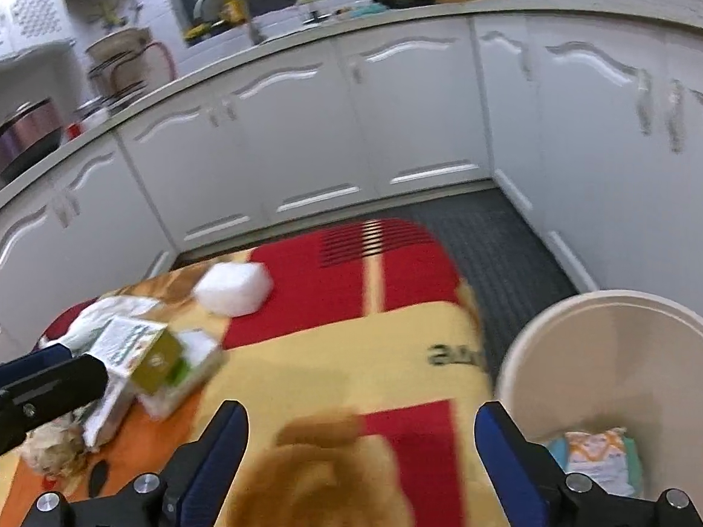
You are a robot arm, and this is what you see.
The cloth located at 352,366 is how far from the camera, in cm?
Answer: 24.8 cm.
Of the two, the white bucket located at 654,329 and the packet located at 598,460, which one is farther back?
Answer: The packet.
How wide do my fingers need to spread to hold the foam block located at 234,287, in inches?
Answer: 2.0 in.
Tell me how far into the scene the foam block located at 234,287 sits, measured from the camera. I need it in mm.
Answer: 304 mm.
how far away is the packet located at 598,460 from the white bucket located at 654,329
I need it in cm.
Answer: 17.4 cm.
